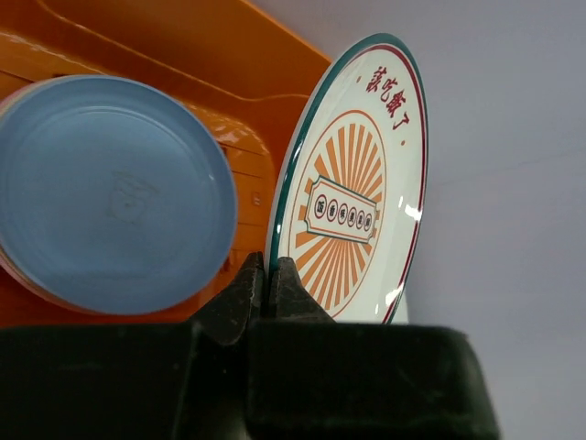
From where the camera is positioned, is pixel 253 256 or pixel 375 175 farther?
pixel 375 175

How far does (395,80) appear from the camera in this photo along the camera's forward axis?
202mm

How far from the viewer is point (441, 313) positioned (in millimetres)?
742

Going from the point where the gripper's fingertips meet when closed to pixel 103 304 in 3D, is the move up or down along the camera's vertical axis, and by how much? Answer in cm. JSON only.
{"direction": "down", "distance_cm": 4.4}

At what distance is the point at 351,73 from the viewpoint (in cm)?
17.0

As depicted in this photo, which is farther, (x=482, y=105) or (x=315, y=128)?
(x=482, y=105)

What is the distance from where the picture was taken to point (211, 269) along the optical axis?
0.34 metres

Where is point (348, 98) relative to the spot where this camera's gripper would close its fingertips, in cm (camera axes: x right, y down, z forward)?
(3.6, -7.9, 3.0)

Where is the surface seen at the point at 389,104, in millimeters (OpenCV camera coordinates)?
(62, -71, 214)

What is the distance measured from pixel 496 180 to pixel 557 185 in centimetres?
9.8

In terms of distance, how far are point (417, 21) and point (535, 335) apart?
0.58 m

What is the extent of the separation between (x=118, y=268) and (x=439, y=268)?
65.7 cm

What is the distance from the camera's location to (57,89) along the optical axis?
0.850 feet

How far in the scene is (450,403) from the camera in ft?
0.10

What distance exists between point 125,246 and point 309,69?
0.25 meters

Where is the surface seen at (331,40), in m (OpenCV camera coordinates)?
(0.045, -0.178, 0.349)

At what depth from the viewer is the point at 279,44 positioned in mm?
341

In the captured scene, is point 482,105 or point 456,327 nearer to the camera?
point 482,105

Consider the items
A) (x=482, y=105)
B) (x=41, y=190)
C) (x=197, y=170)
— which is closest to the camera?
(x=41, y=190)

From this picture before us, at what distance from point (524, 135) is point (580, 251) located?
0.735ft

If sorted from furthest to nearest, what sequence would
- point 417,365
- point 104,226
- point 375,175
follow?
point 104,226, point 375,175, point 417,365

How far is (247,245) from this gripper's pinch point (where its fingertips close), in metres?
0.29

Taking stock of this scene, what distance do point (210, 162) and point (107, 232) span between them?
0.387 feet

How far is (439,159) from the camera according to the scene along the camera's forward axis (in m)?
0.65

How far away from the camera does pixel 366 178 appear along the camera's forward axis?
0.22 metres

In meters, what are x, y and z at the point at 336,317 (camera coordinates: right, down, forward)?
(0.032, 0.059, 0.226)

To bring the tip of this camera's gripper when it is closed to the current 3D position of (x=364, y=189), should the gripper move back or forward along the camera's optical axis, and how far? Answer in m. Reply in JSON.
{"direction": "forward", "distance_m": 0.074}
